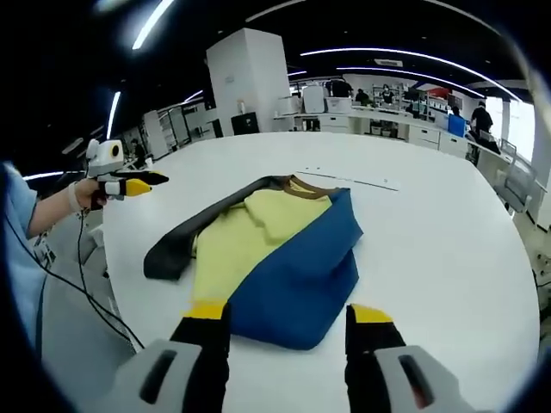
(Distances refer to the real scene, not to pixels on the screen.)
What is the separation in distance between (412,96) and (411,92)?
150 millimetres

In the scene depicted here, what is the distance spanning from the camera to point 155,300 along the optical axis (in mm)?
218

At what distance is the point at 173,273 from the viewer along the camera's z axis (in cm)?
24.7

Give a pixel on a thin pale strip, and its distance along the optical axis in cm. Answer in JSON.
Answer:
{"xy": [349, 179], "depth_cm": 45.2}

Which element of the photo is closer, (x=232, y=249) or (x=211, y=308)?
(x=211, y=308)

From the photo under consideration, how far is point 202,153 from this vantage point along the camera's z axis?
1016 millimetres

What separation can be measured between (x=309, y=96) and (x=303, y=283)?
2.48 metres

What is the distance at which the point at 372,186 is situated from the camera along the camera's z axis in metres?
0.41

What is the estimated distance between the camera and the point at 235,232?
327mm

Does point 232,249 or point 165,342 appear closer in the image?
point 165,342

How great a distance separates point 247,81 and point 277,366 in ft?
9.88

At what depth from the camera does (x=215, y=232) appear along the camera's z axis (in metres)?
0.32

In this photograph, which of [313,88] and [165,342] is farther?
[313,88]

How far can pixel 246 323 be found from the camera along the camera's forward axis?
163mm

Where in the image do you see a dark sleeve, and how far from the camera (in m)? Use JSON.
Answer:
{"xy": [184, 241], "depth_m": 0.287}

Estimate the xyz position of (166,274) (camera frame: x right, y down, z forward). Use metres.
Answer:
(-0.201, 0.093, 0.250)

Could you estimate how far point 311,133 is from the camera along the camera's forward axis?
98.6cm

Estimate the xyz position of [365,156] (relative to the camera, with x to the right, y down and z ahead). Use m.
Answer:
(0.295, -0.232, 0.591)

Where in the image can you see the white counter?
(448, 249)

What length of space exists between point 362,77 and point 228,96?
15.803 ft
